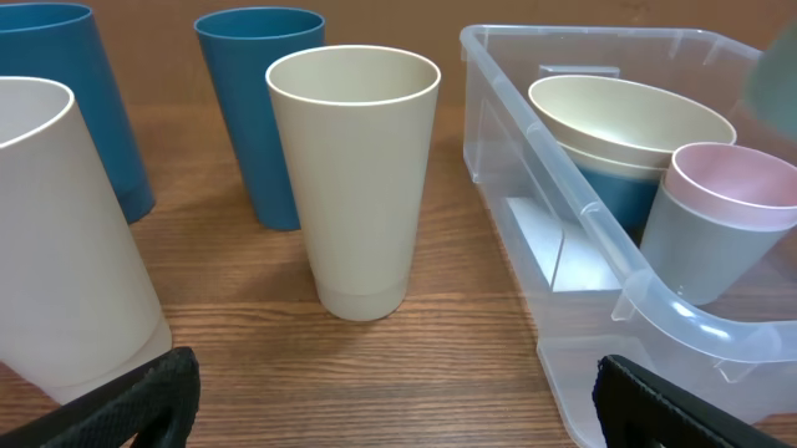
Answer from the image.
> For the dark blue cup at x=51, y=44 to reach the container at x=717, y=347, which vertical direction in the image does it need to move?
down
> Which way, left or right, should the dark blue cup at x=51, y=44 be dragged across the image to reach the bowl at x=618, y=118?
right
> If someone slid the bowl at x=618, y=118 over to the container at x=717, y=347, would it travel up or down in the frame?
down
> Can you tell whether the dark blue cup at x=51, y=44 is farther from the camera or closer to it than the container at x=717, y=347?
farther
> The dark blue cup at x=51, y=44 stays put; if you carried the container at x=717, y=347 there, would you move it right or left across the image?
left
> To reach the bowl at x=618, y=118, which is stationary, would the container at x=717, y=347 move closer to the camera or farther from the camera?
farther
